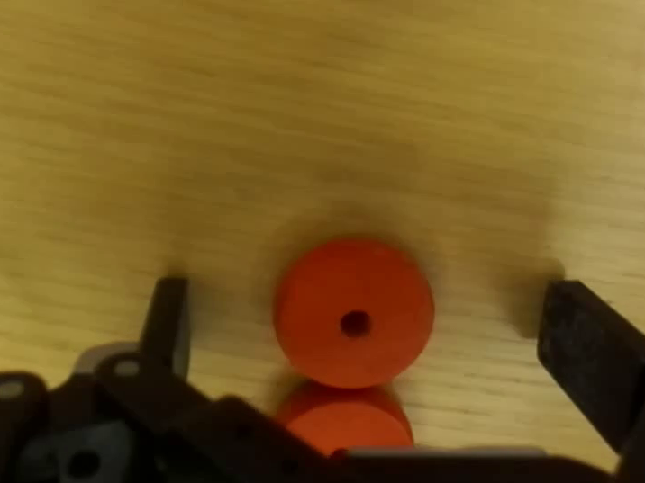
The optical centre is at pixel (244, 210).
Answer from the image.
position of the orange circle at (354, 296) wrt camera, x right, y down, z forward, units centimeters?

2.5, 1.9, 15.0

